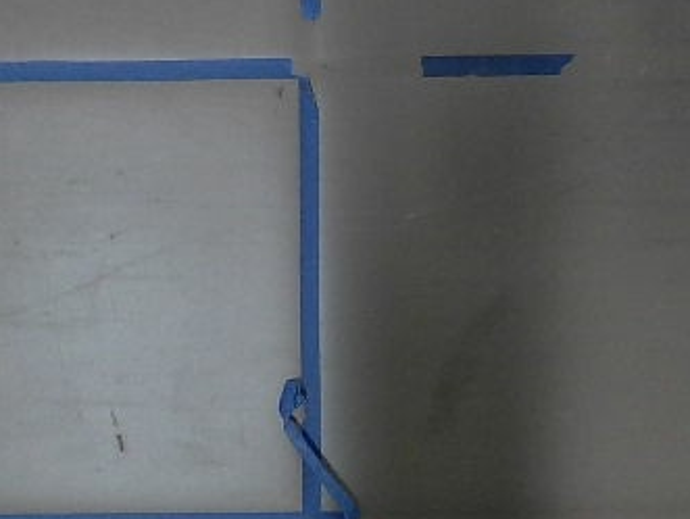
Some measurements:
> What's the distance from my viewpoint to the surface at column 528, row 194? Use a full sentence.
The estimated depth of the surface at column 528, row 194 from the camera is 49.2cm.
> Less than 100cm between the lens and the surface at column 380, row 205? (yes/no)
Yes
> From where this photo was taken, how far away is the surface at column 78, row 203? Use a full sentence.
The surface at column 78, row 203 appears at a camera distance of 48.5cm.
